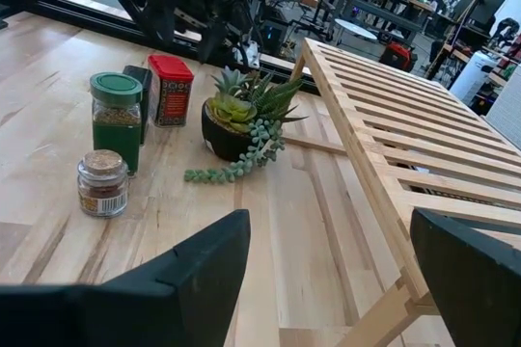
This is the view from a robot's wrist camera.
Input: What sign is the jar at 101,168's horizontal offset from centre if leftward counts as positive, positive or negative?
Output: Positive.
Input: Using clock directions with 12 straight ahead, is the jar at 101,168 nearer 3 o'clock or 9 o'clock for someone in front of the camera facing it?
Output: 3 o'clock.
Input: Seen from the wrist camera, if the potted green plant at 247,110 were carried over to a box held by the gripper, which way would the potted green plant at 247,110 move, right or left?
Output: Right.
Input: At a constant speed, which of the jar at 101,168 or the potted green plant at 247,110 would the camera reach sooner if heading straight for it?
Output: The jar.
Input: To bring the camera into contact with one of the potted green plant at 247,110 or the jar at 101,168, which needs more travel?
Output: The potted green plant.
